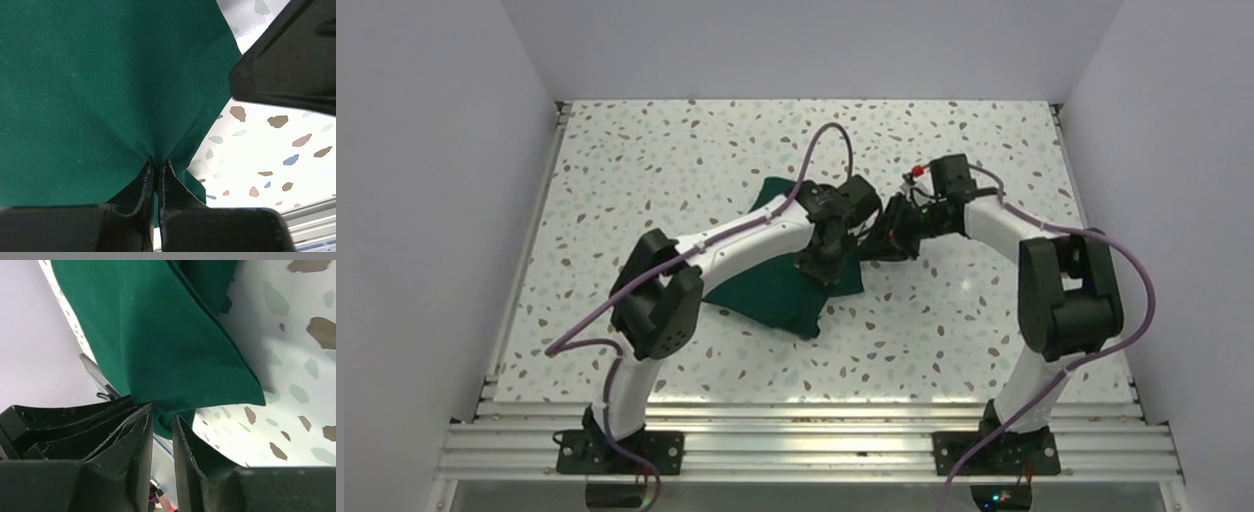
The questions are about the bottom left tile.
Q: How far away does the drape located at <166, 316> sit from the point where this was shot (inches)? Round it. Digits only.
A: 6
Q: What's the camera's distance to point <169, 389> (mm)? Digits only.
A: 196
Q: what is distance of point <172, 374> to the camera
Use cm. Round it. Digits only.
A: 18
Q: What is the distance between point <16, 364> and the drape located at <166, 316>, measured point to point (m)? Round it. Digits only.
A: 0.71
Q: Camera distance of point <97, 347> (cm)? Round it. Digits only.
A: 29
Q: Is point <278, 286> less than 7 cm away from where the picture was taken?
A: no
